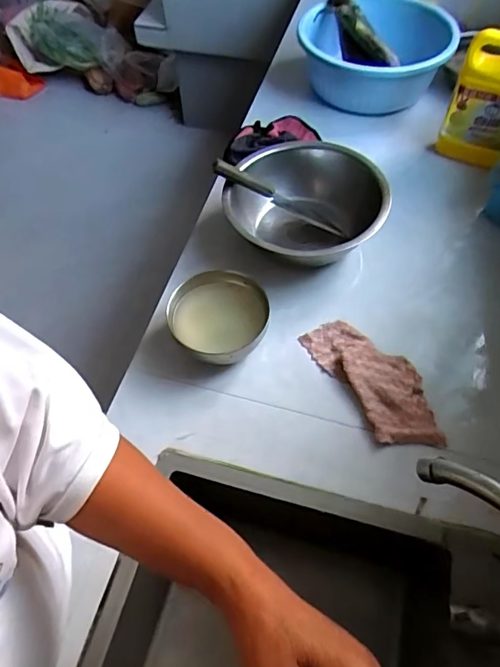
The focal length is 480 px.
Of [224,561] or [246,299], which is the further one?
[246,299]

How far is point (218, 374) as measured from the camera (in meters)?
0.706

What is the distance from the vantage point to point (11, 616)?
0.380 meters

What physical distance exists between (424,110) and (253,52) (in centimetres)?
100.2

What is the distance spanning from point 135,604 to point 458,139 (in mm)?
970

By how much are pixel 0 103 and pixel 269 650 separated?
272.1 cm

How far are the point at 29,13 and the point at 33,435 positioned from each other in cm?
237.1

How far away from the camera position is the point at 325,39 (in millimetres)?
1028

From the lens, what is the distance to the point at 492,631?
0.510 metres

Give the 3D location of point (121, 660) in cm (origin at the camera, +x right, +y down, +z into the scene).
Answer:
(-18.0, 45.9, 67.9)

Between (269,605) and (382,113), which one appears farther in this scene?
(382,113)

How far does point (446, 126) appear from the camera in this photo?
879 millimetres

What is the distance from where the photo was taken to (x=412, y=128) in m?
1.051

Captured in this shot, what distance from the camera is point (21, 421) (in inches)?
12.94

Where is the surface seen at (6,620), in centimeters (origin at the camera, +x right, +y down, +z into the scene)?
(-18.8, 22.2, 37.2)

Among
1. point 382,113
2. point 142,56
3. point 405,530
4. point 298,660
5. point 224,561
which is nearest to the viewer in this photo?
point 298,660

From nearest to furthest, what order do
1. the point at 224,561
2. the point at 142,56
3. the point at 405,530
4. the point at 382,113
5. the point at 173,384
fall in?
the point at 224,561, the point at 405,530, the point at 173,384, the point at 382,113, the point at 142,56

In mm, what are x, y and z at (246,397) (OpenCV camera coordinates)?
(-6, 92, 688)

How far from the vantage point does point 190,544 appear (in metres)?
0.336

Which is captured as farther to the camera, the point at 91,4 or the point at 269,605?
the point at 91,4

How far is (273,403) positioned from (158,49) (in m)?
1.831

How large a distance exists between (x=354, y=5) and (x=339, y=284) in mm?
625

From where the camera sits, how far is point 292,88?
1044 mm
